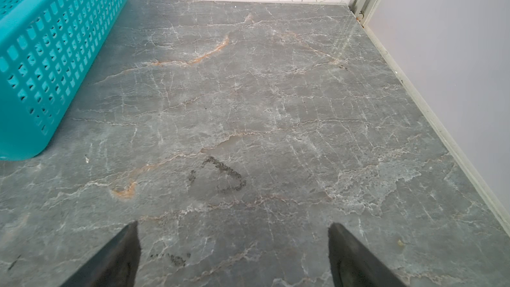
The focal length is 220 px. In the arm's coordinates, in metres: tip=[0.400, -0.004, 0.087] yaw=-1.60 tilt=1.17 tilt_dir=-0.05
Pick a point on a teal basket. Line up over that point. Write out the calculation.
Teal basket: pixel (5, 97)
Spot straight below the gripper: (228, 263)
Error right in the image ≈ -0.143 m
Error up in the image ≈ 0.076 m
Image right, in the arm's axes = (cos(yaw), sin(yaw)) = (cos(-1.60), sin(-1.60)) = (-0.029, -1.000)
Image up, in the arm's axes = (-sin(yaw), cos(yaw)) = (1.000, -0.029)
Move = error right · image right + error up · image up = -0.143 · (-0.029, -1.000) + 0.076 · (1.000, -0.029) = (0.080, 0.141) m
New position = tip + move = (0.400, -0.004) + (0.080, 0.141) = (0.480, 0.137) m
Length of the move = √(0.080² + 0.141²) = 0.162 m
Lined up to begin with (within 0.02 m)? 0.162 ≥ 0.02, so no
